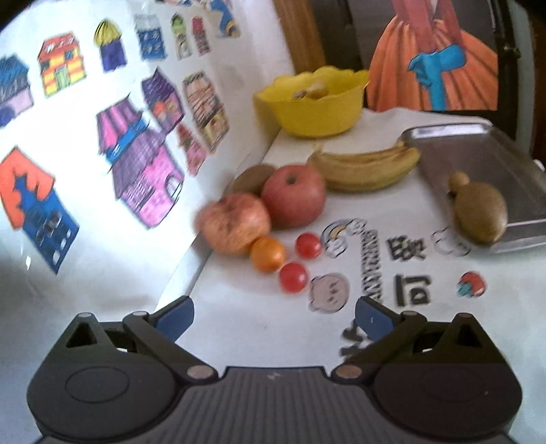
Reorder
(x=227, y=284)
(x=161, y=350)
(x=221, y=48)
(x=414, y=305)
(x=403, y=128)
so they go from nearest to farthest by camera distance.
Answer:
(x=161, y=350) < (x=414, y=305) < (x=227, y=284) < (x=221, y=48) < (x=403, y=128)

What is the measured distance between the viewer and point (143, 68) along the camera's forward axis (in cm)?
17.5

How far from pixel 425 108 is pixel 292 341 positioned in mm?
901

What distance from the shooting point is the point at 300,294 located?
0.212 meters

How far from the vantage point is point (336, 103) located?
0.366 meters

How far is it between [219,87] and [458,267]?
14.58 inches

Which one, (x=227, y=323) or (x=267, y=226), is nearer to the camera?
(x=227, y=323)

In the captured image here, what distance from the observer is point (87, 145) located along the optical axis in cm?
13.7

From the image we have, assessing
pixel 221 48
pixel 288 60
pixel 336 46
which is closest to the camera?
pixel 221 48

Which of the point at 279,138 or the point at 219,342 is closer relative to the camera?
the point at 219,342

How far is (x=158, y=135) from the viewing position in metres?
0.205

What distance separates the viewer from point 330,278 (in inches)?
8.51

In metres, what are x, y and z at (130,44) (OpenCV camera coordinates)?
(-0.132, -0.175, 0.151)

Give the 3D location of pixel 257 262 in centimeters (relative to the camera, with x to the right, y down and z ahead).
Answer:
(-1.6, 2.3, 22.9)

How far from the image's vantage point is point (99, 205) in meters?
0.151

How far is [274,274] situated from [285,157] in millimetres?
254

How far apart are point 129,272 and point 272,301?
0.397 feet

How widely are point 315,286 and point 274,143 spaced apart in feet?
1.174

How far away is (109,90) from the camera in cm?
14.5

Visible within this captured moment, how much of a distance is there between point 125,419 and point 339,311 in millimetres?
175

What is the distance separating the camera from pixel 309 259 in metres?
0.238

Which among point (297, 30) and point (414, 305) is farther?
point (297, 30)

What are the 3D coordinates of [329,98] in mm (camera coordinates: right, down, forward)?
(86, -219, 353)
